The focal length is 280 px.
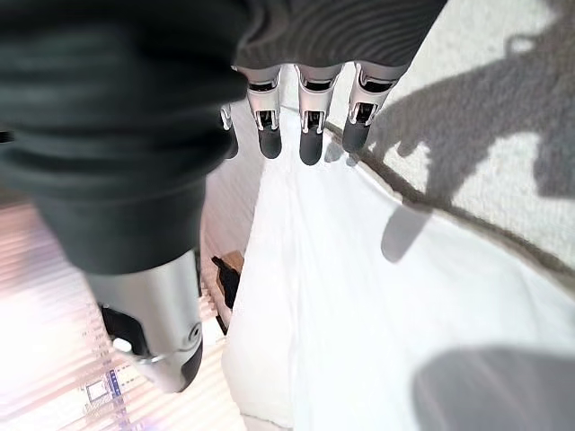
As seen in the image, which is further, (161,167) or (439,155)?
(439,155)

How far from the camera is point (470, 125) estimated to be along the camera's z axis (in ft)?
0.503

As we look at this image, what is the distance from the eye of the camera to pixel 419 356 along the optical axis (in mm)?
225

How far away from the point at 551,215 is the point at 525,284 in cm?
3.9

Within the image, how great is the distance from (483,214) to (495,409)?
13.3 centimetres

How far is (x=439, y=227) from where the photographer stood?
18.0 centimetres

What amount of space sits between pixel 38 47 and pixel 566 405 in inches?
10.07

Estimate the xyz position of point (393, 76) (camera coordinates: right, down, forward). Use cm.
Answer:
(4.7, -5.9, 11.1)

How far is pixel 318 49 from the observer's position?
76mm

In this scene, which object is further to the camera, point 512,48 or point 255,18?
point 512,48

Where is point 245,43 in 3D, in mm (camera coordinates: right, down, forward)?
(-7, -44, 67)

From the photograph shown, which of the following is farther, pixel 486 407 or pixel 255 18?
pixel 486 407

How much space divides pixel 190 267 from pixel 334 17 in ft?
0.219

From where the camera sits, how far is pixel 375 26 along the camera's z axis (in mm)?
70

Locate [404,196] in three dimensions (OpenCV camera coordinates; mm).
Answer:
(92, -23, 201)

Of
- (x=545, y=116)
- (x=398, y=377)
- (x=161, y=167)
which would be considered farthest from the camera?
(x=398, y=377)

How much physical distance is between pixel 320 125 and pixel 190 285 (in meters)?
0.127

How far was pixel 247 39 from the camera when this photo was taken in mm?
64

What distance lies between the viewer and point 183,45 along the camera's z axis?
0.046 meters

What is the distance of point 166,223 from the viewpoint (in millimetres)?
58

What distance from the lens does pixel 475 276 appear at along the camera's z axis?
171 millimetres

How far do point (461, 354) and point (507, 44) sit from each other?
0.184m

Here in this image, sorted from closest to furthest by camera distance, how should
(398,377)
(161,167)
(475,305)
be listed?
(161,167) → (475,305) → (398,377)
